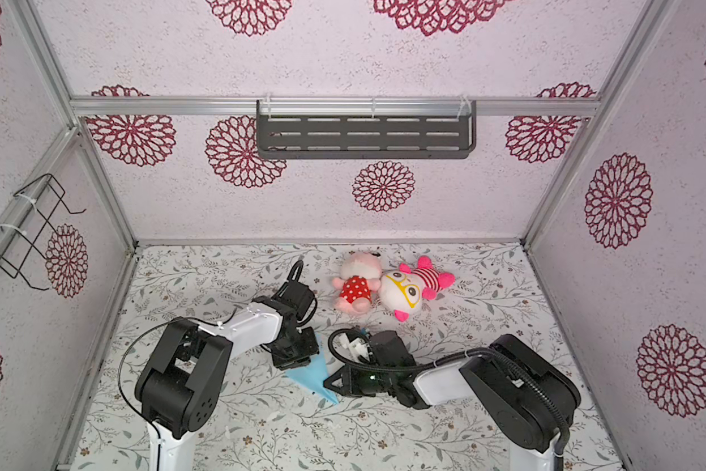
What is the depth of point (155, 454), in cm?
58.3
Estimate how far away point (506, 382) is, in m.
0.538
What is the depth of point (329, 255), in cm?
121.2
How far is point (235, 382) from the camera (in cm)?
95.8
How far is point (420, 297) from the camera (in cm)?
104.5
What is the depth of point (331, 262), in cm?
119.5
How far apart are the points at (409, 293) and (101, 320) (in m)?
0.810
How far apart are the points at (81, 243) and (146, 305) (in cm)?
21.5
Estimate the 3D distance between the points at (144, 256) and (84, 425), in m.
0.491
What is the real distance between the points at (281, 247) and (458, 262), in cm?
51.0
